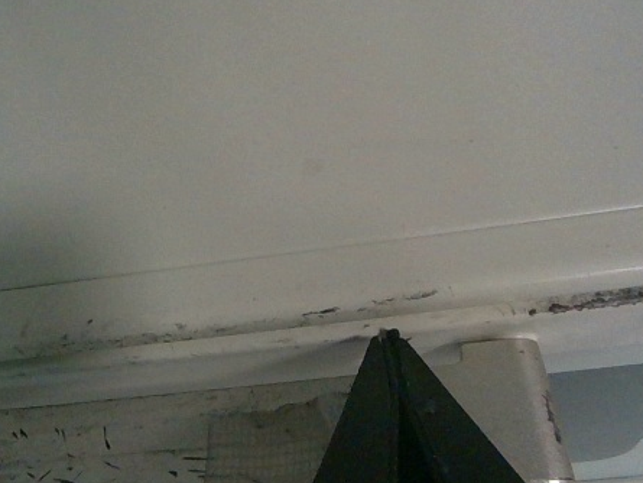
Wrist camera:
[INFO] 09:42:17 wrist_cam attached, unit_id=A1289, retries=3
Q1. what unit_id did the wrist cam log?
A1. A1289

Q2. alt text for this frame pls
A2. Dark pointed gripper tip in front of a scuffed off-white surface with a ledge.

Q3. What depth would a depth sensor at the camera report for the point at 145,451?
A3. about 10.3 cm

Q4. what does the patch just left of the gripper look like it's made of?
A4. It looks like a woven mesh or gauze-like material.

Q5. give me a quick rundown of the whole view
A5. A plain off-white panel fills the upper part, with a slanted ledge below it that has dark scuffs and chipped spots. A dark tapered gripper points up from the bottom edge. Behind it are a mesh-like patch, some black marks on the left and a beige rounded-corner piece on the right.

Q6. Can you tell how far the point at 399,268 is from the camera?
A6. about 9.9 cm

